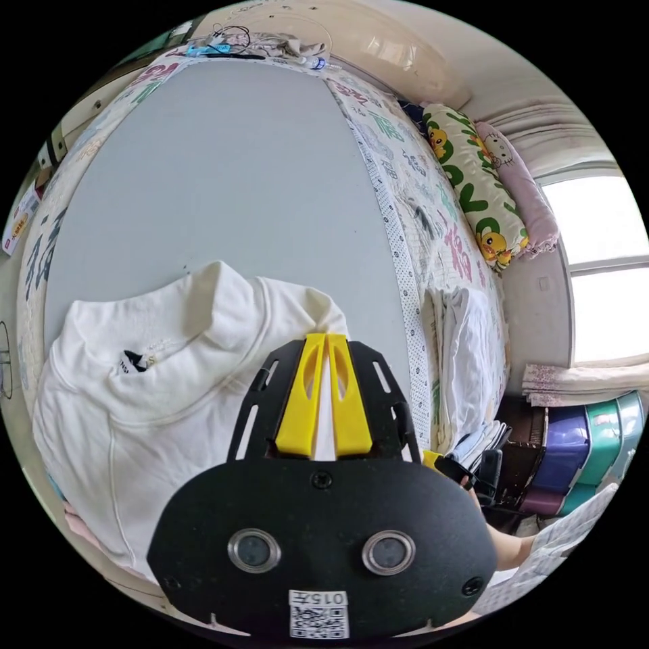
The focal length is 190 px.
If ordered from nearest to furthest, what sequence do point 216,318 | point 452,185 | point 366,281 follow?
point 216,318 < point 366,281 < point 452,185

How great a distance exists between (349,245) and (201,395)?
0.749ft

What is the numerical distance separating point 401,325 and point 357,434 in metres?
0.234

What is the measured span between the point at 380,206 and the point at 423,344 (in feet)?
0.805

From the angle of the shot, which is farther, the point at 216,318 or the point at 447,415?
the point at 447,415

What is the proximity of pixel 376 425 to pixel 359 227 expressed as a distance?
25.3 centimetres

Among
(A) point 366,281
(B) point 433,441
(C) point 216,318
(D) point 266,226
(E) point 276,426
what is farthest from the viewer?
(B) point 433,441

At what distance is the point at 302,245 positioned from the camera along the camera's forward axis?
0.192 m

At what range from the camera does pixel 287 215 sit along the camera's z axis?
0.186 metres

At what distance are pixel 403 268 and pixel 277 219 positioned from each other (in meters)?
0.209

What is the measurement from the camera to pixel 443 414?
0.304 m

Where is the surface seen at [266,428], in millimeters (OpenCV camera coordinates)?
(-23, 37, 65)

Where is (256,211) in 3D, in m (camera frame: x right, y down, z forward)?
(-0.073, -0.126, 0.168)

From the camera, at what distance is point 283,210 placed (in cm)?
18.4

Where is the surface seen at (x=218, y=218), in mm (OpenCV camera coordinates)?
(-105, -110, 148)

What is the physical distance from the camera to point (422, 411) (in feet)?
0.943

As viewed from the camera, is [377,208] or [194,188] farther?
[377,208]

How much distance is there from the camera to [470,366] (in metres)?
0.317

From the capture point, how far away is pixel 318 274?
199mm

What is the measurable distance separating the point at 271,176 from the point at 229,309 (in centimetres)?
17.5

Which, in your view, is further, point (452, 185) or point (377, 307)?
point (452, 185)

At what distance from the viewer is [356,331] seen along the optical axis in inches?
8.70

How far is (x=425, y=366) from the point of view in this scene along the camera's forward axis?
0.968ft
